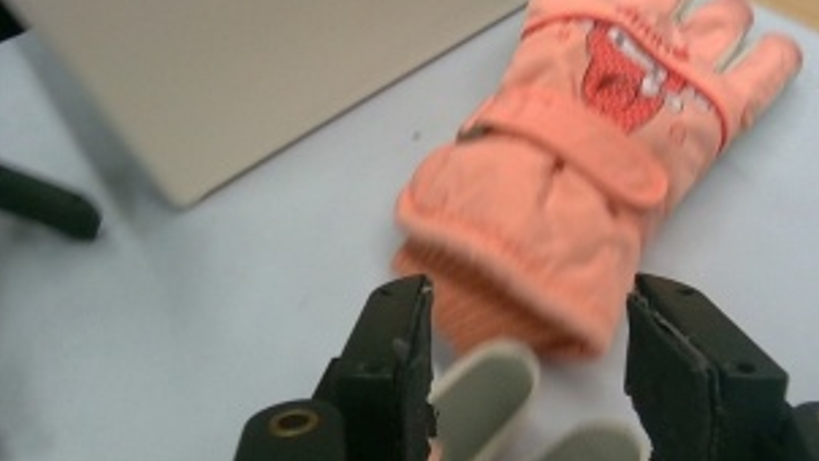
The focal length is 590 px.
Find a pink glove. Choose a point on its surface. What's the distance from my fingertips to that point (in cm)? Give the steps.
Where the fingertips would meet: pixel (528, 324), depth ≈ 11.2 cm
Pink glove: pixel (535, 202), depth ≈ 18.0 cm
Forward = object depth − fingertip depth = 18.0 − 11.2 = 6.8 cm
Right of the fingertips ≈ 0.8 cm
Down from the fingertips ≈ -3.3 cm
Distance = √(forward² + right² + down²) = √(6.8² + 0.8² + (-3.3)²) = 7.6 cm
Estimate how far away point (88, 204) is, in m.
0.240
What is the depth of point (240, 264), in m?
0.239
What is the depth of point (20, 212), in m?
0.236
